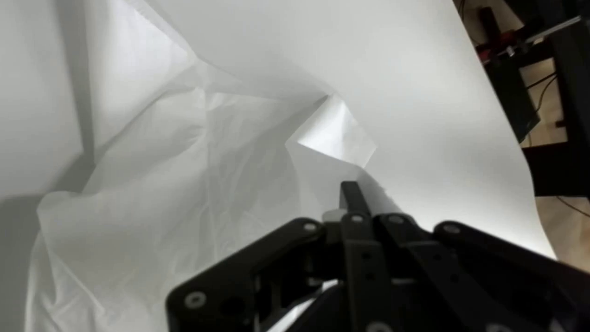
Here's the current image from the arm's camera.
From the lens, pixel (576,53) is about 42.3 cm away.
The distance from the camera to pixel (245,22) is 27.6 cm.
Seen from the camera, pixel (92,183) lies at a depth of 18.6 cm.
Pixel (268,252) has a depth from the camera of 10.5 cm.
Pixel (335,144) has a depth from the camera of 29.5 cm.
Pixel (287,154) is at a depth of 27.3 cm.
The distance from the camera to pixel (222,185) is 24.1 cm.
